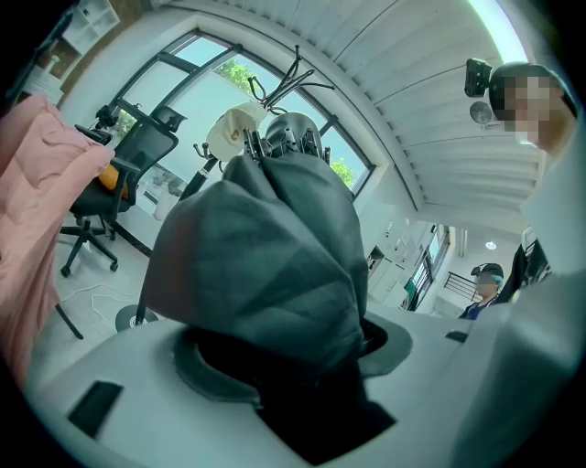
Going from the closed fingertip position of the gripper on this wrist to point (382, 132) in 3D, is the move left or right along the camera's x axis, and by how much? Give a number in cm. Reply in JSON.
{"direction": "right", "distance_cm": 112.1}

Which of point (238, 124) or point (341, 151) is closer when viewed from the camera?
point (238, 124)

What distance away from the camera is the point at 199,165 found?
1188 mm

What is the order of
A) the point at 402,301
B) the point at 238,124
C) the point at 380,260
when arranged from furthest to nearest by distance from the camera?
the point at 402,301
the point at 380,260
the point at 238,124

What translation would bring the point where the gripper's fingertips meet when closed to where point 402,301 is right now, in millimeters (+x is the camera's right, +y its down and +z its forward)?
(1628, 964, 1527)

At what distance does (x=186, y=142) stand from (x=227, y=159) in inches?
49.41

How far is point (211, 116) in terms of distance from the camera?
42.83 inches

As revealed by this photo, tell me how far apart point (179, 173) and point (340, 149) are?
2.002 meters

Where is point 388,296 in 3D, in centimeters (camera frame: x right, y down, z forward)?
(91.1, 60.4, 110.4)

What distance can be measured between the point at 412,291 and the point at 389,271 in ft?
7.296

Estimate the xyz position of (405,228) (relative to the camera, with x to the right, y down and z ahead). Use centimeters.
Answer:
(126.4, -6.7, 131.6)

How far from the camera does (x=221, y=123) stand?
0.373 meters

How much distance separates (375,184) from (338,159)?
0.606 m

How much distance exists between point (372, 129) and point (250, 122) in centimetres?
179.2

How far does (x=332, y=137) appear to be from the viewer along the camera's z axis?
160.5 centimetres

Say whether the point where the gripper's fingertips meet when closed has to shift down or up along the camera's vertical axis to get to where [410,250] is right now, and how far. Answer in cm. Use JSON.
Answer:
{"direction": "down", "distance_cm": 16.7}

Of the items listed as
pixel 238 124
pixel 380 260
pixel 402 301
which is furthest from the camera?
pixel 402 301

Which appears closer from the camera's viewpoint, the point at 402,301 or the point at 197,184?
the point at 197,184

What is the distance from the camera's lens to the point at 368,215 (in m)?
1.436

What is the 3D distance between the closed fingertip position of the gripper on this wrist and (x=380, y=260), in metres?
1.513

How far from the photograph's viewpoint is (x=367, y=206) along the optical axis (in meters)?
1.520

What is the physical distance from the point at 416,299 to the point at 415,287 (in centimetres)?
37.4

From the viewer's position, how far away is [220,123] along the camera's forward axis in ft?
1.224

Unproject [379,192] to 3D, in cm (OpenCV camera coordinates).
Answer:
(113.0, -54.9, 160.7)

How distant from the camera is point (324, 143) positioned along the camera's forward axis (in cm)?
158.9

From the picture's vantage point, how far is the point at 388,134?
1360 mm

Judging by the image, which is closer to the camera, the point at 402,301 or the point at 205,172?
the point at 205,172
